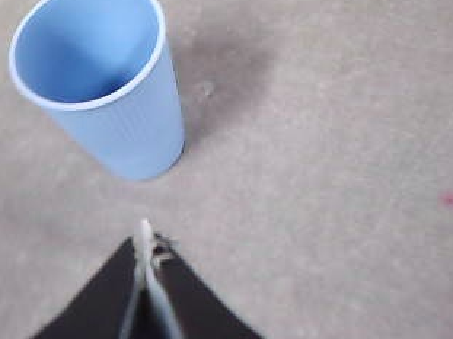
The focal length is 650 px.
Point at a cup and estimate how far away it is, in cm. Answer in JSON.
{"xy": [101, 73], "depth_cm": 38.7}
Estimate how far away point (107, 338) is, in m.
0.089
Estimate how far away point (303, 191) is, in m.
0.372
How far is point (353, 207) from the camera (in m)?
0.360
